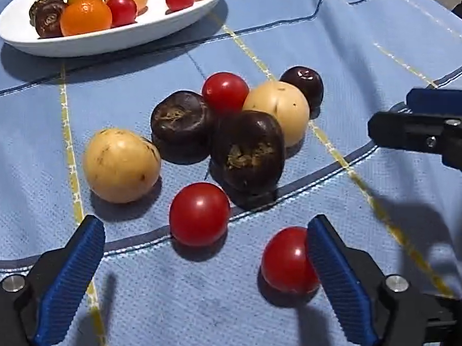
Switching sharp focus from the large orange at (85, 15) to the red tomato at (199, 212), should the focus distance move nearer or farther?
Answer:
nearer
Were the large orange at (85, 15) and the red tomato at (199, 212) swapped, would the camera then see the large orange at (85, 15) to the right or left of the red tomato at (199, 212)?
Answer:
right
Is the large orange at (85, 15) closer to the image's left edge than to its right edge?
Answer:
yes
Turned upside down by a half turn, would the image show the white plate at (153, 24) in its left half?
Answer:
no
